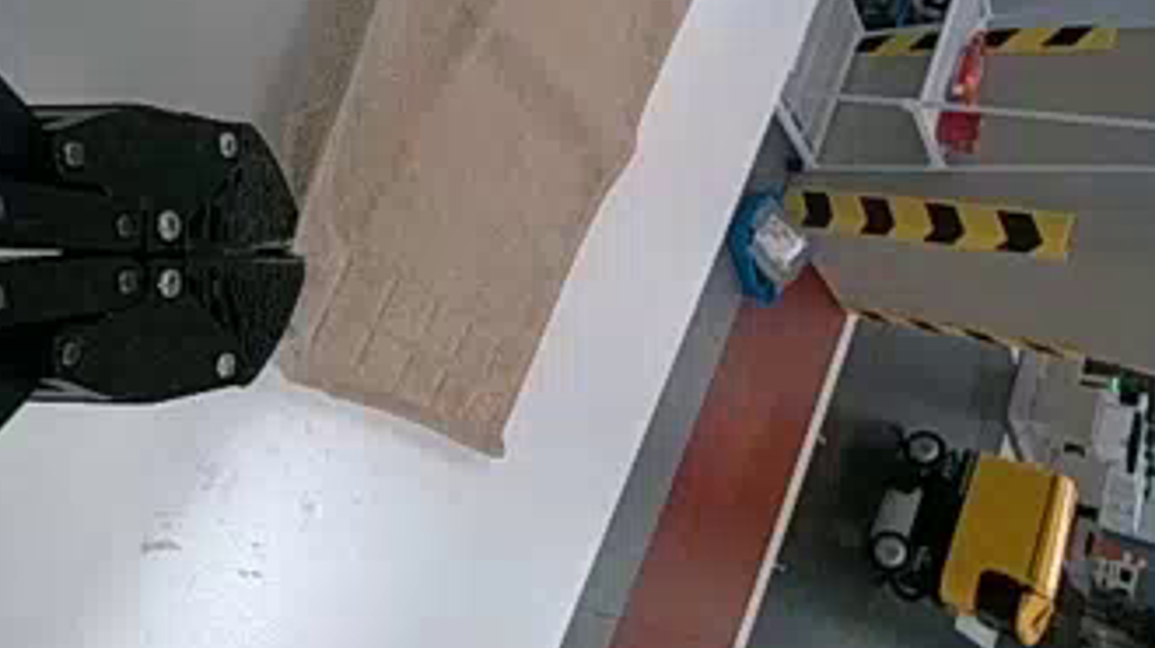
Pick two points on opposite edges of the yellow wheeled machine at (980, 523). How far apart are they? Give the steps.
Real size ≈ 72.7 cm
Endpoints: (950, 607), (1004, 458)
Size in the image = sqrt((1004 - 950)^2 + (607 - 458)^2) = 158 px
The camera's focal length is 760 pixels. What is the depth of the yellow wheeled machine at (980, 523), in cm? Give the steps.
Depth = focal length * real size / size in the image = 760 * 72.7 / 158 = 349.7 cm
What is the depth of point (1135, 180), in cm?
189.9
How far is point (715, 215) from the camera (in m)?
0.612
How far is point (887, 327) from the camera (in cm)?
344.5
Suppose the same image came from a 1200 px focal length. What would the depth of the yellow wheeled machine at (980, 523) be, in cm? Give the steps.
Depth = focal length * real size / size in the image = 1200 * 72.7 / 158 = 552.2 cm
